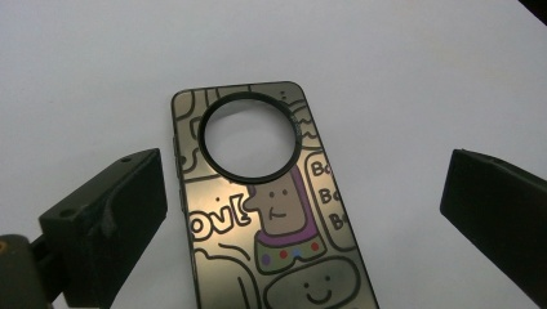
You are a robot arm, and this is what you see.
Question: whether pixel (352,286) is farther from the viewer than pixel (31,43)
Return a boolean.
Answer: false

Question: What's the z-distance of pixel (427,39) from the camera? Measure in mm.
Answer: 232 millimetres

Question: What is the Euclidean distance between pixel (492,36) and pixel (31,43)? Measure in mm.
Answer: 351 millimetres

